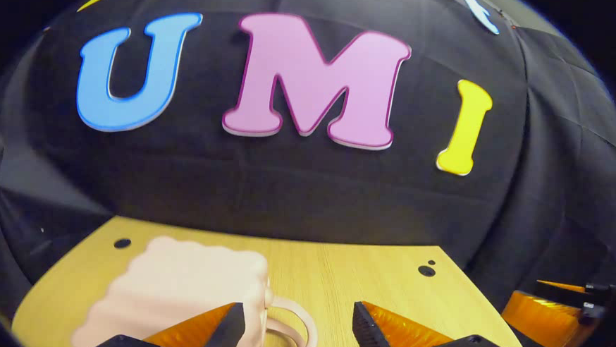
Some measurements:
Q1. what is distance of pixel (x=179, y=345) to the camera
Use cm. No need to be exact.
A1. 6 centimetres

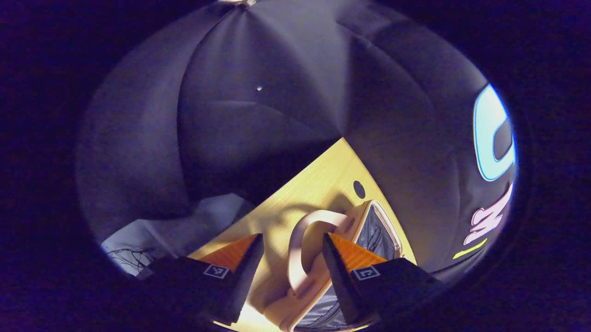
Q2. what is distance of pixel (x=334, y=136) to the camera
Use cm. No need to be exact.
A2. 44 centimetres

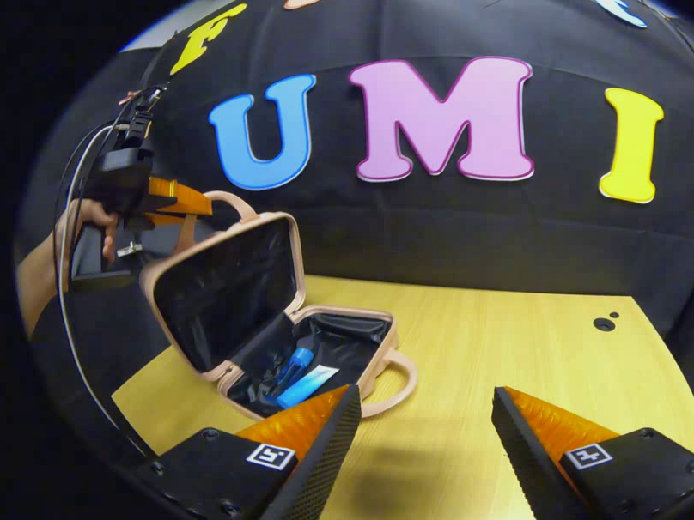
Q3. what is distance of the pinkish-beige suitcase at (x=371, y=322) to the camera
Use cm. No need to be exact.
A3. 52 centimetres

